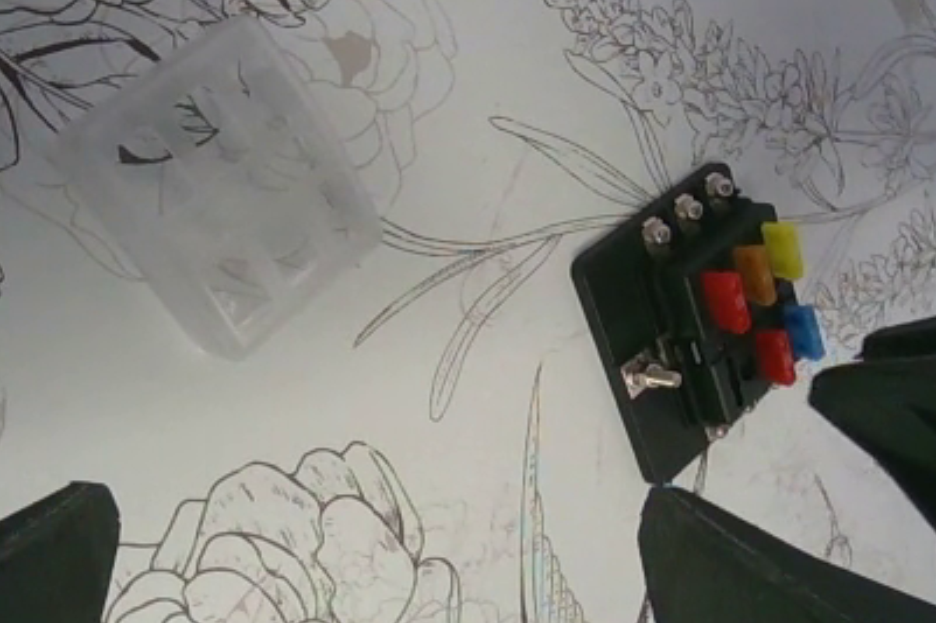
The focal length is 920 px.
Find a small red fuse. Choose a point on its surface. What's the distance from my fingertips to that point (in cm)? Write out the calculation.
Where the fingertips would meet: at (345, 502), depth ≈ 15.0 cm
Small red fuse: at (722, 285), depth ≈ 27.6 cm
Ahead = object depth − fingertip depth = 27.6 − 15.0 = 12.6 cm
Right of the fingertips ≈ 10.9 cm
Down from the fingertips ≈ -5.0 cm
Straight-line distance = √(ahead² + right² + down²) = √(12.6² + 10.9² + (-5.0)²) = 17.4 cm
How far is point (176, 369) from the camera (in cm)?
21.4
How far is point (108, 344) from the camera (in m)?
0.205
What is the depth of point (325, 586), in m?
0.246
